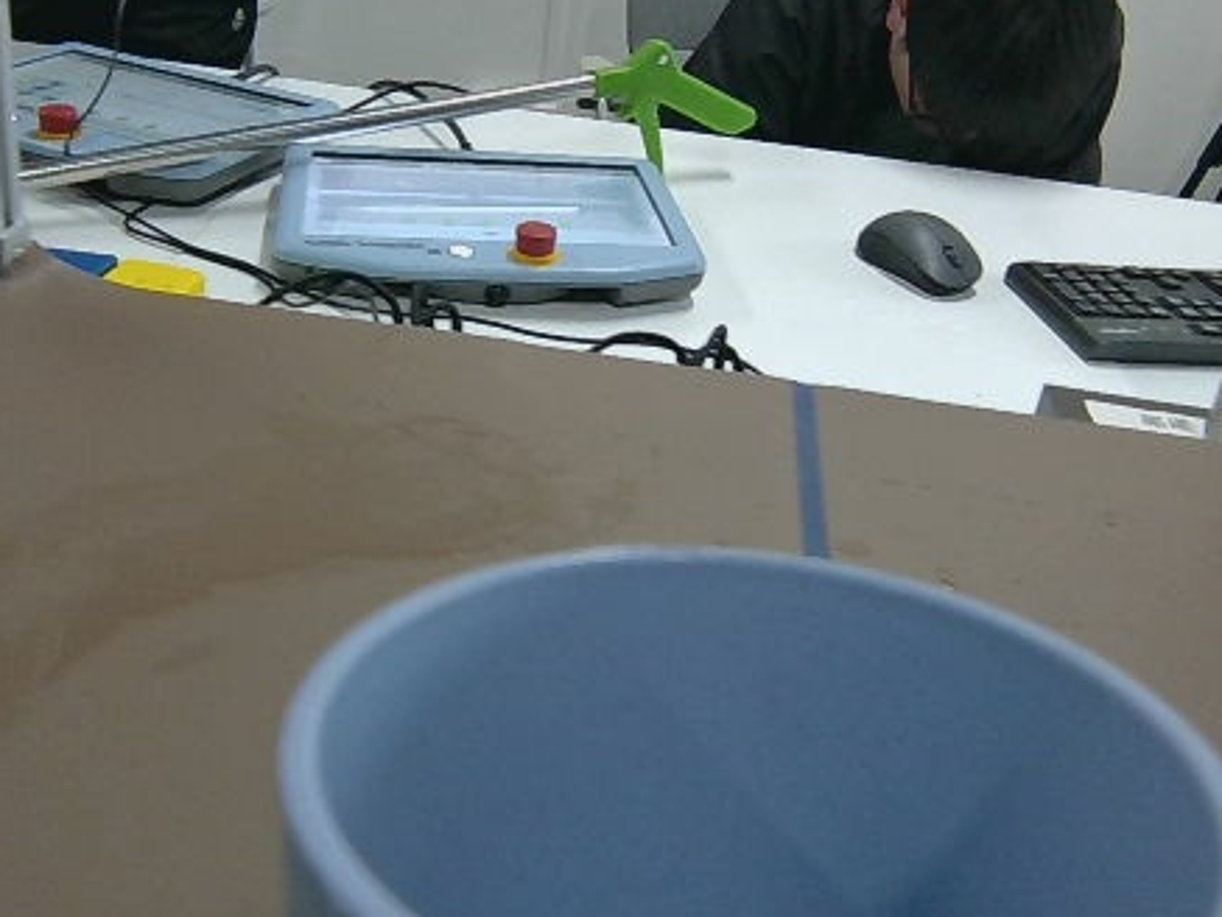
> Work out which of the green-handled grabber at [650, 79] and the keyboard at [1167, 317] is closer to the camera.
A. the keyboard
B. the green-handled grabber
A
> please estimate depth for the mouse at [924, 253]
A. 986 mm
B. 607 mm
A
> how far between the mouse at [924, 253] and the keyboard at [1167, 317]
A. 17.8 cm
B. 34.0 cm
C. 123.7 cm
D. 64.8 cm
A
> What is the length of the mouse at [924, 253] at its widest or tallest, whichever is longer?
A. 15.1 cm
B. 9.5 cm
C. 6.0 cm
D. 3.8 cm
B
